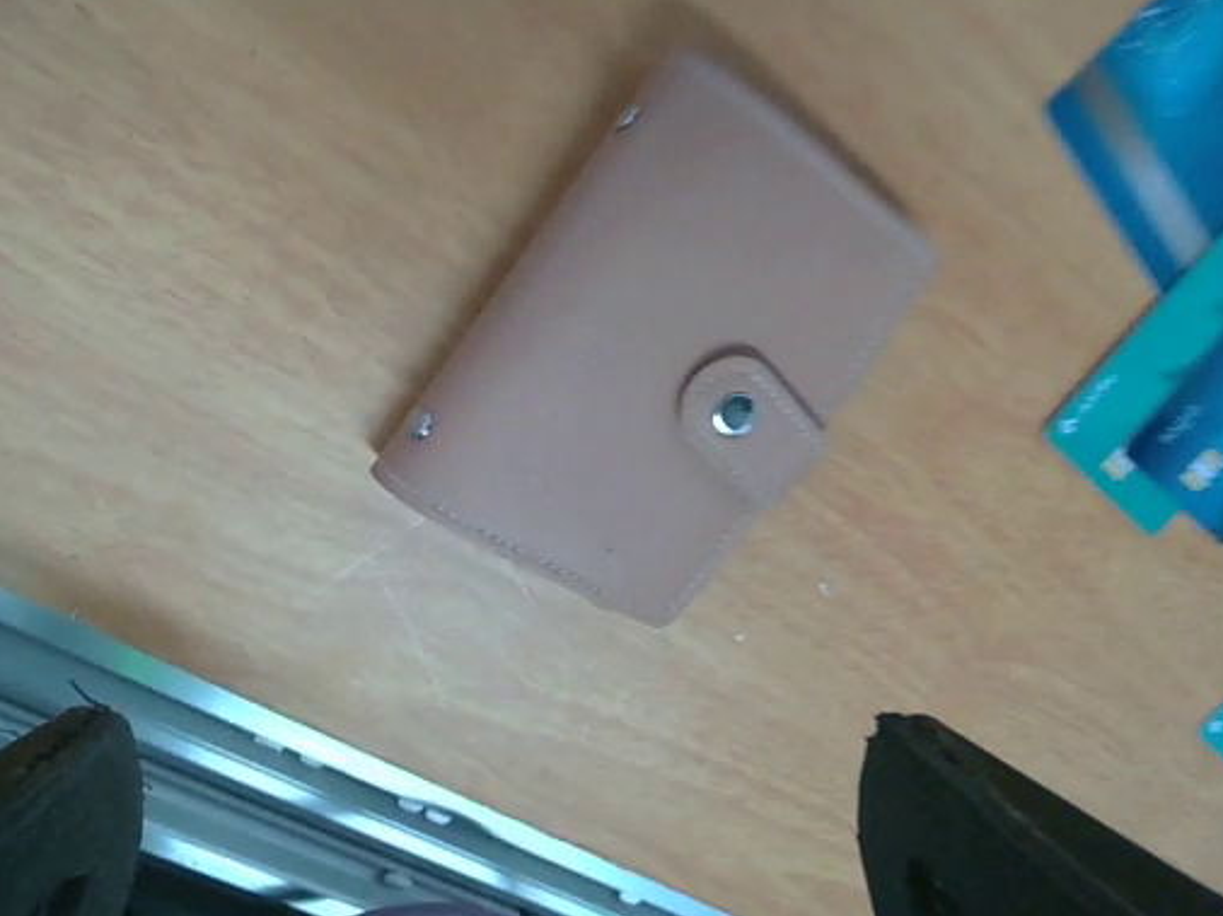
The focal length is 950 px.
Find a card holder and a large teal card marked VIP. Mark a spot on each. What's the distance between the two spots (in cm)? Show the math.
Card holder: at (648, 383), depth: about 19.9 cm
Large teal card marked VIP: at (1093, 431), depth: about 23.7 cm
Gap across the image: about 12.0 cm
Depth gap = 23.7 - 19.9 = 3.8 cm
Straight-line distance = sqrt(gap across the image^2 + depth gap^2) = sqrt(12.0^2 + 3.8^2) = 12.6 cm
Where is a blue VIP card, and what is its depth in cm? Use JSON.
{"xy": [1163, 119], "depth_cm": 21.2}
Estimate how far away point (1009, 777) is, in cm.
7.6
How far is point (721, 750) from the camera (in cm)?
25.2
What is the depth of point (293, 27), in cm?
17.6
